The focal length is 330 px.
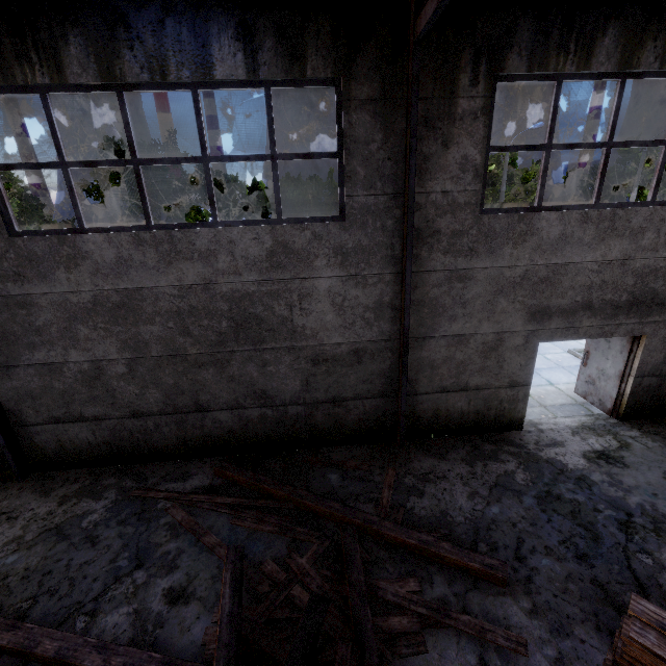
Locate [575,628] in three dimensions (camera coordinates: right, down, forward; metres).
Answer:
(3.04, 3.69, 4.16)

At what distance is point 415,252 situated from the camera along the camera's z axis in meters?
6.12

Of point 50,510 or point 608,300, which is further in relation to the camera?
point 608,300

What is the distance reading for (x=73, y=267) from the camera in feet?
18.9

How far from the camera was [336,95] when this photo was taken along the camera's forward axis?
5.23m

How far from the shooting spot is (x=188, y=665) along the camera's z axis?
380cm

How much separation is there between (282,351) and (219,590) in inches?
151

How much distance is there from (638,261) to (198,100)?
846 cm

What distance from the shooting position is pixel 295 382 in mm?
6859

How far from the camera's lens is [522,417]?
7637 millimetres

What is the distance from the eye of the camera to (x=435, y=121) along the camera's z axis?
17.7 ft

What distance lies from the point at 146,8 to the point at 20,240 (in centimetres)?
406

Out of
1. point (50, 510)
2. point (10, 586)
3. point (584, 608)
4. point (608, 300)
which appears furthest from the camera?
point (608, 300)

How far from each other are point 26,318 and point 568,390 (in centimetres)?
1281

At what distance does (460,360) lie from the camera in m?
6.98

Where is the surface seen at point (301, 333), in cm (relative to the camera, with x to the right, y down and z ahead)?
(-62, 1, 650)

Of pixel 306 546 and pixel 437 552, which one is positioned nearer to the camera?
pixel 437 552

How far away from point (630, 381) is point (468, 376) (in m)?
3.89

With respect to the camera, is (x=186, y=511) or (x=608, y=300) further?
(x=608, y=300)

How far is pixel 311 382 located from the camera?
689 centimetres

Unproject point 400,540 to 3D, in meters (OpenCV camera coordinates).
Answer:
(1.04, 3.22, 5.16)

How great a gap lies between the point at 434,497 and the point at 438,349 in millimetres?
2809

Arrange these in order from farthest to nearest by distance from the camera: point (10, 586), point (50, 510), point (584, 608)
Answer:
point (50, 510) > point (10, 586) > point (584, 608)
